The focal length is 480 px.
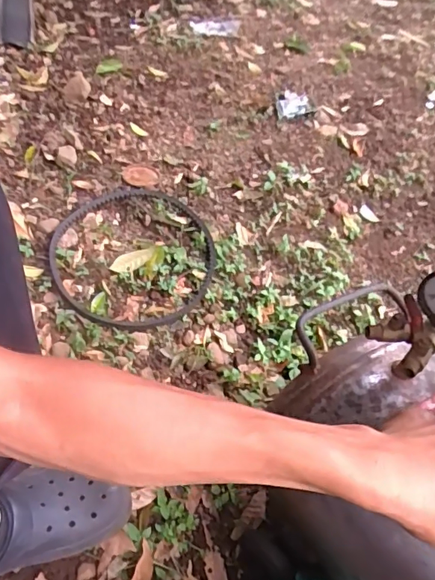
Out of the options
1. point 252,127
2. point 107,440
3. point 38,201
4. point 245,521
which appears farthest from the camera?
point 252,127

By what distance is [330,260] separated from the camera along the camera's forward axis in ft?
3.208

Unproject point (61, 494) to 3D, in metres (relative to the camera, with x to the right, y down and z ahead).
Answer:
(-0.186, 0.243, 0.517)

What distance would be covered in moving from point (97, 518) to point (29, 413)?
30.3cm

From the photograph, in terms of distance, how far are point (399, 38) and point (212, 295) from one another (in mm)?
1367

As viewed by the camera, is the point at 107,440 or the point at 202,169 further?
the point at 202,169

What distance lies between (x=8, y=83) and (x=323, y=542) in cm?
130.9

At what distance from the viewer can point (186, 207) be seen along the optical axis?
3.408 feet

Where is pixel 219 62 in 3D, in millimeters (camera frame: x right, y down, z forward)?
(-17, -646, 1519)

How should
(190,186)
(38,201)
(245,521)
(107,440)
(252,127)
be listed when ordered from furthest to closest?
(252,127), (190,186), (38,201), (245,521), (107,440)

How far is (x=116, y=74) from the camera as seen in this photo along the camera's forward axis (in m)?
1.393

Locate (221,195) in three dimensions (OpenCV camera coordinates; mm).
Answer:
(-6, -194, 1093)

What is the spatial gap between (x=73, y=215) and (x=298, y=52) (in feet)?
3.380

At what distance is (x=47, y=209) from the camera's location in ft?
3.187

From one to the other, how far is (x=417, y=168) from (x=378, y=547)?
104.7 centimetres

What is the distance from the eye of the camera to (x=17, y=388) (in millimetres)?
279

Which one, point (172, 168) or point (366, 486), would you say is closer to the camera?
point (366, 486)

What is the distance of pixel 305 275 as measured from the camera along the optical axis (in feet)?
3.136

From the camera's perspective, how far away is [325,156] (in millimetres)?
1250

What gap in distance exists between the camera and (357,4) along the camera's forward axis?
199.0 centimetres

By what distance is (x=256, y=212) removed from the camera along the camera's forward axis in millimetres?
1079

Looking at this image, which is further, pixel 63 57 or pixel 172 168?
pixel 63 57

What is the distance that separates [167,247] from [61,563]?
57.7 centimetres
